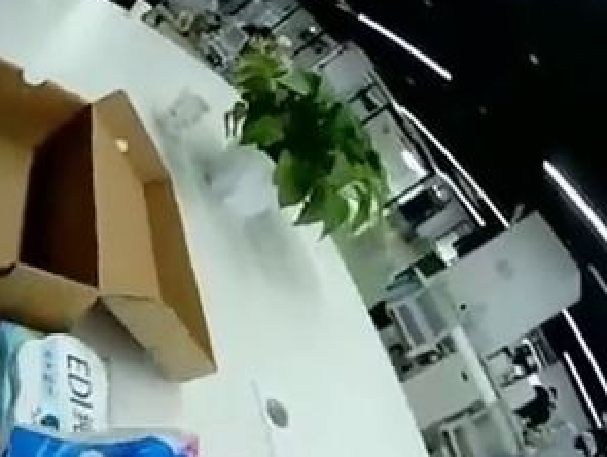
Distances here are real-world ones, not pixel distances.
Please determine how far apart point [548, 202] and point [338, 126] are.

The distance from point [548, 202] to point [338, 126] is 17.9 ft.

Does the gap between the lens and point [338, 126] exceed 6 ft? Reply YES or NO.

NO.

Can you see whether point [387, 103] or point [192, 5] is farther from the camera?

For point [387, 103] versus point [192, 5], the deeper object is point [387, 103].

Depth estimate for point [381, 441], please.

The camera sees point [381, 441] at a depth of 2.3 ft.

